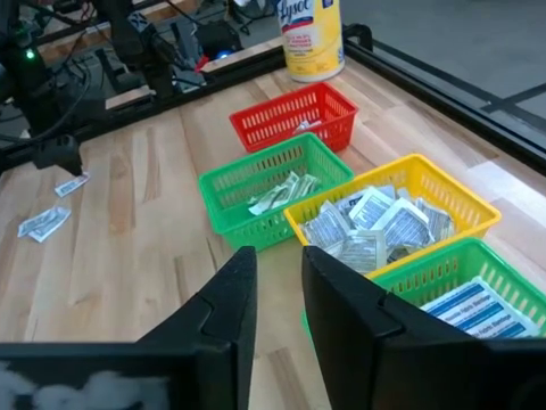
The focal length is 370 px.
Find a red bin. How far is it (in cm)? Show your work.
Location: (267, 123)
Endpoints: (230, 118), (354, 116)
Size in the image = √((354 - 230)² + (118 - 116)²) = 124 px
Physical size ≈ 17.2 cm
Depth = focal length · physical size / size in the image = 370 · 17.2 / 124 = 51.3 cm
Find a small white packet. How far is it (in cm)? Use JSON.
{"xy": [67, 187], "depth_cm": 60.3}
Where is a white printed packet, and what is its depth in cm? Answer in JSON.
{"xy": [472, 308], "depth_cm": 26.4}
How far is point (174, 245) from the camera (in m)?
0.440
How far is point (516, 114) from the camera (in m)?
1.681
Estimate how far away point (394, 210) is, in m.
0.316
